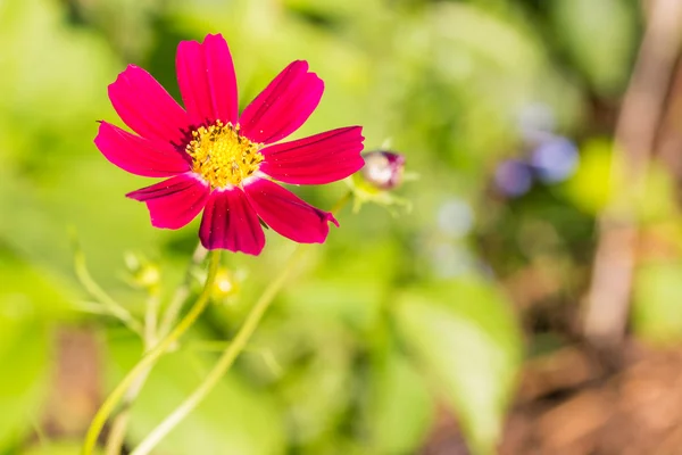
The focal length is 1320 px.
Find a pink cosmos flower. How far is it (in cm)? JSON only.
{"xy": [226, 149], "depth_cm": 33.8}
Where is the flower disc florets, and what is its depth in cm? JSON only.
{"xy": [223, 155], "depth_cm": 33.7}
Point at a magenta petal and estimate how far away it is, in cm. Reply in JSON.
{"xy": [316, 157], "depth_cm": 32.1}
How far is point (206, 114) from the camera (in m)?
0.338
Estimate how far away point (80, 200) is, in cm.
45.5
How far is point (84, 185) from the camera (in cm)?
46.0
